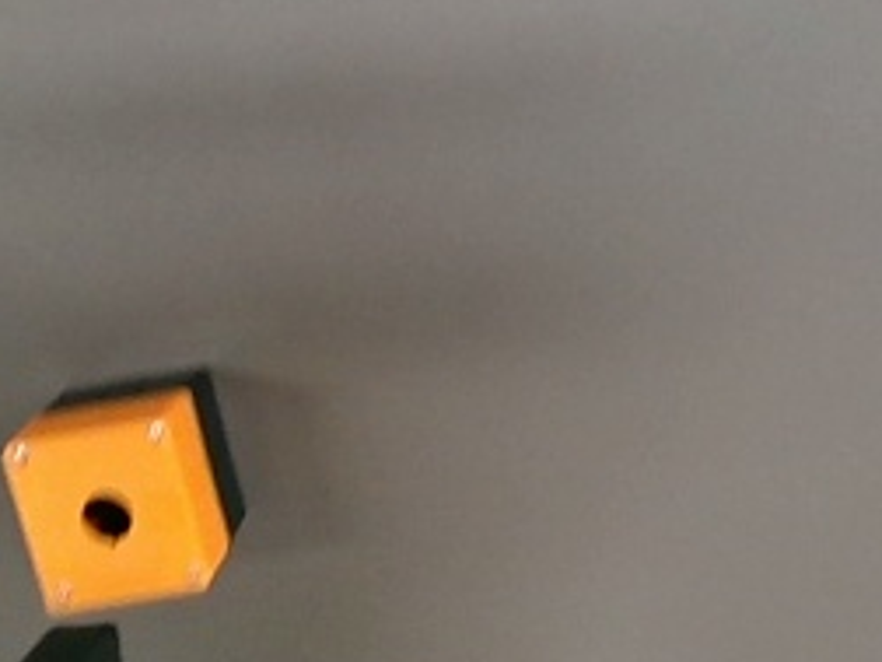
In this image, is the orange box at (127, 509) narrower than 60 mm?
no

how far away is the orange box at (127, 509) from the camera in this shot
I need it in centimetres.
57.0 cm

